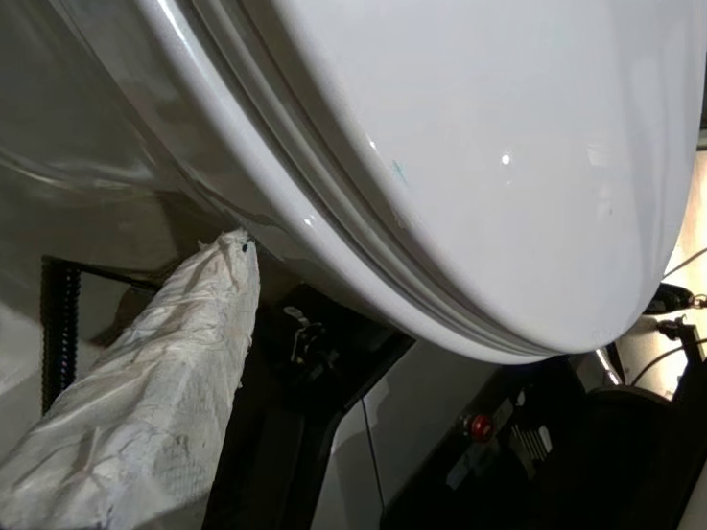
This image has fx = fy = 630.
Query: What is the distance between the camera and the point at <533, 301> (mm)? Format: JSON
Result: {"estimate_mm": 251}
Query: How far into the scene is the point at <679, 12>, counting from the camera (mm)? Format: JSON
Result: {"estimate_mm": 333}
Query: What's the depth of the point at <543, 191> in this frame (mm)? Format: JSON
Result: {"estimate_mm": 252}
Query: How far off is the point at <483, 131> from whoever took this picture (mm)? Format: JSON
Result: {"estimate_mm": 223}
Query: Which sits in front relative to the camera, the point at <675, 72> or the point at <479, 219>? Format: JSON
Result: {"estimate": "point at <479, 219>"}
Query: Distance of the point at <612, 205> from the lens (mm)? Format: JSON
Result: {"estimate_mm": 294}
Query: How far would I have to move to get from the point at <543, 191> to the point at <483, 131> in a straight line (mm)? Format: JSON
Result: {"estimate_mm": 46}
Query: Could you tell me how far apart the point at <612, 205> and the point at <675, 72> really are (mm)? Format: JSON
Result: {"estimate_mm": 107}
